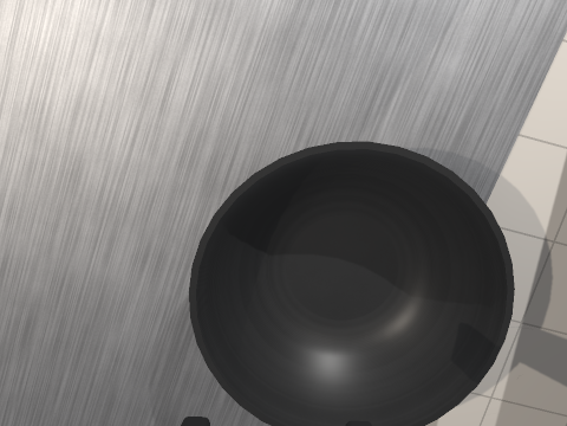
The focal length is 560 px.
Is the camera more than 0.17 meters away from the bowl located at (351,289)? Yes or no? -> Yes
